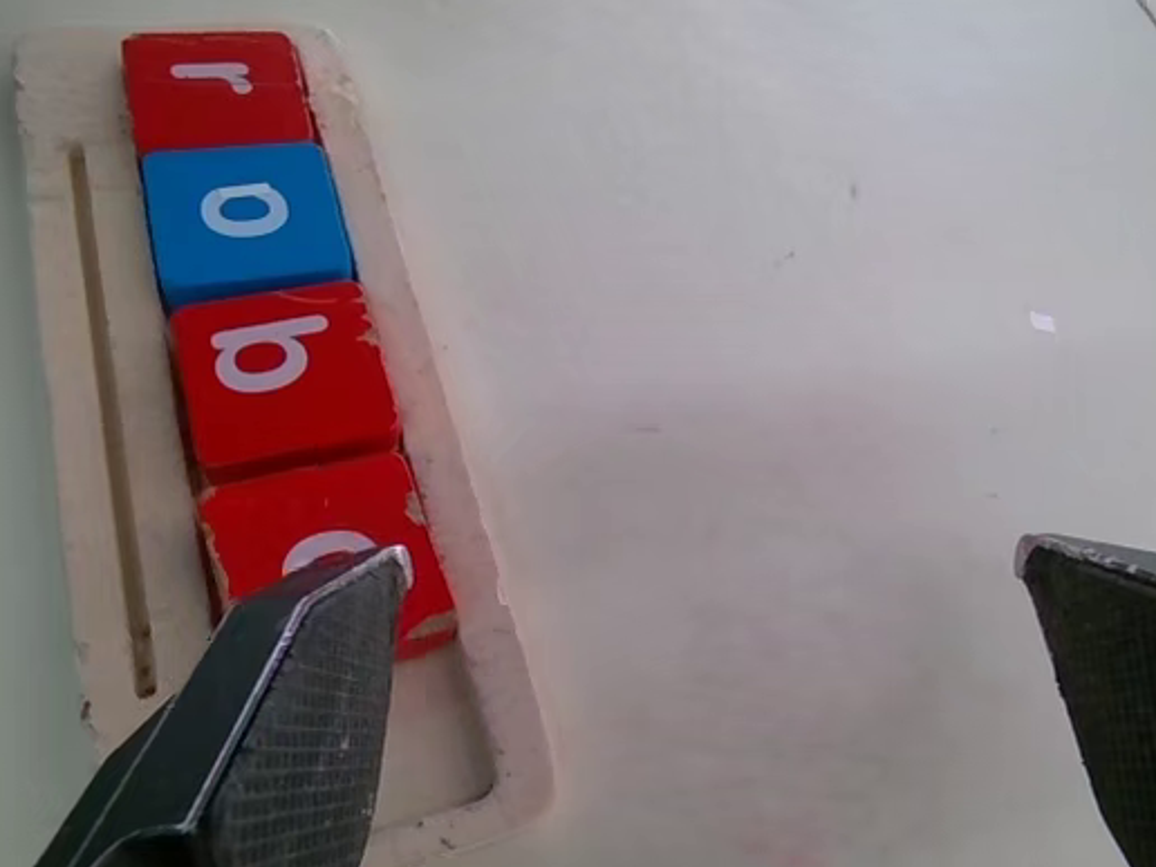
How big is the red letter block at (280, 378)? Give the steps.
True span ≈ 3.0 cm
Edges: (185, 397), (379, 360)
Span in pixels = √((379 - 185)² + (397 - 360)²) = 197 px
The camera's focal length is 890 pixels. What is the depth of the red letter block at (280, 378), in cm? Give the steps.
Distance from the camera = focal length × true span / span in pixels = 890 × 3.0 / 197 = 13.6 cm
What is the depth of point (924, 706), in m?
0.143
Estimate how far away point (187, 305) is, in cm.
14.3
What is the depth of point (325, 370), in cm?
13.9
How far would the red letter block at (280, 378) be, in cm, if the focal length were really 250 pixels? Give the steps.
Distance from the camera = focal length × true span / span in pixels = 250 × 3.0 / 197 = 3.8 cm
